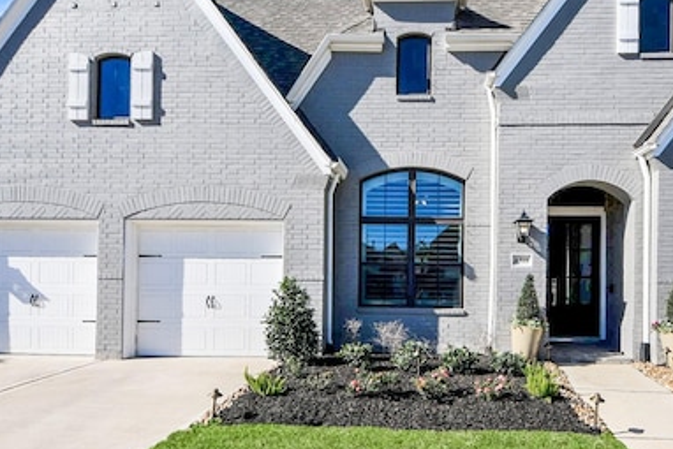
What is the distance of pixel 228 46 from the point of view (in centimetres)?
1010

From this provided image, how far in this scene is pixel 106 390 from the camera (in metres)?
8.30

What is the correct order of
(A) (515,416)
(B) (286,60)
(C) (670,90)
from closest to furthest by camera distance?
1. (A) (515,416)
2. (C) (670,90)
3. (B) (286,60)

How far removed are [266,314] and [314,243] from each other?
1463 mm

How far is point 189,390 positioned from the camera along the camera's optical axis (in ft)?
26.9

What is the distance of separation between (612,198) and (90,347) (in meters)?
9.88

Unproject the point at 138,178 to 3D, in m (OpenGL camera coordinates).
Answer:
(-3.37, 0.80, -10.45)

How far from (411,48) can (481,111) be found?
178cm

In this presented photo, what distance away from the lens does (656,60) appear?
934 cm

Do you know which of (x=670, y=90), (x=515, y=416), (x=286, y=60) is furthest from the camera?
(x=286, y=60)

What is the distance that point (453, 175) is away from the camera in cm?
1028

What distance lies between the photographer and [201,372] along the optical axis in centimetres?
925

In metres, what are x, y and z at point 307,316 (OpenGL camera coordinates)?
(-0.44, -1.48, -9.45)

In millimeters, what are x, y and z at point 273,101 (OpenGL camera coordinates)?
(-1019, 2084, -9905)

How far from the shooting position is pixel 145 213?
10.4 m

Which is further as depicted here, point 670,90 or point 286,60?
point 286,60

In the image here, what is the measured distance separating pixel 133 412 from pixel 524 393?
4.74 m

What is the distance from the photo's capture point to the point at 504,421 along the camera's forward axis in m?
6.22

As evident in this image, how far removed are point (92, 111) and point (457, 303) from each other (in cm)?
726

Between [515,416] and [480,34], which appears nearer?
[515,416]

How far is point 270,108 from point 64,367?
5337 millimetres

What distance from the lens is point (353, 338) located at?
10.3m
